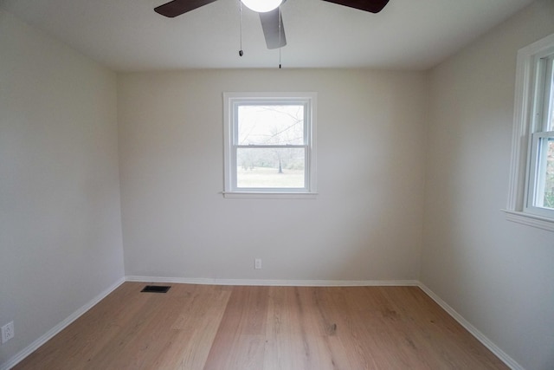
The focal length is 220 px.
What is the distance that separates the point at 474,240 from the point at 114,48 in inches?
146

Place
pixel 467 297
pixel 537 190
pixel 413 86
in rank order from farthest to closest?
pixel 413 86, pixel 467 297, pixel 537 190

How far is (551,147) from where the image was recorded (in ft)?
4.75

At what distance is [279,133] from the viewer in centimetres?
262

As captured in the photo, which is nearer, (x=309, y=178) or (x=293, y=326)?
(x=293, y=326)

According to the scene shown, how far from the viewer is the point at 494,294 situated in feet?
5.63

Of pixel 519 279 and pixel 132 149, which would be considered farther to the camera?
pixel 132 149

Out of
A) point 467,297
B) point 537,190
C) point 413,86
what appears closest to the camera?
point 537,190

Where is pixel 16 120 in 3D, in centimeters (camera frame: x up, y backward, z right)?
(48, -159, -191)

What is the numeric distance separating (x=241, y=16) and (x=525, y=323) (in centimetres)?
297

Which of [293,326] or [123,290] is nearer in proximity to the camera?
[293,326]

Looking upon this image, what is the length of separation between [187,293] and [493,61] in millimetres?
3588

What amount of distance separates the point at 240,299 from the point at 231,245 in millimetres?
594

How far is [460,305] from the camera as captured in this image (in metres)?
2.02

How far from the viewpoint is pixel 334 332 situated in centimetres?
189

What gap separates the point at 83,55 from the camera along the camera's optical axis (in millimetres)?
2135

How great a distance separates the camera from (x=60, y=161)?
192 centimetres

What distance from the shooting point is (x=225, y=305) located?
225 centimetres

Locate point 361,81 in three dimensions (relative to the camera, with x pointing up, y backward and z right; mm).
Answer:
(1171, -2471, 959)

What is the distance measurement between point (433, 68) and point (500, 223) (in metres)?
1.72

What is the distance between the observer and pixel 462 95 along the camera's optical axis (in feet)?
6.61

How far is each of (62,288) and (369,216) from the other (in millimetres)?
3114

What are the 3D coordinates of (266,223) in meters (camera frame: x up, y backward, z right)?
(-0.46, -2.61, -0.13)
